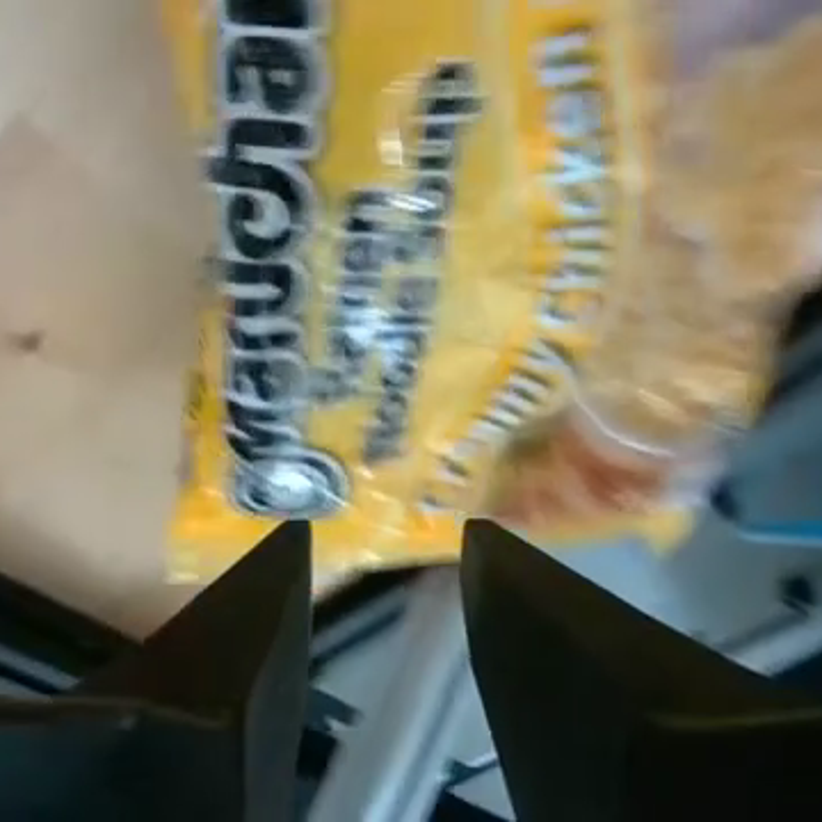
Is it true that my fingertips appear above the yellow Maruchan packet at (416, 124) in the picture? no
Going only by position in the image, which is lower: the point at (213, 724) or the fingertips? the point at (213, 724)
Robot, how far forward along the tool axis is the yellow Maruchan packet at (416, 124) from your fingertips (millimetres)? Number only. 8
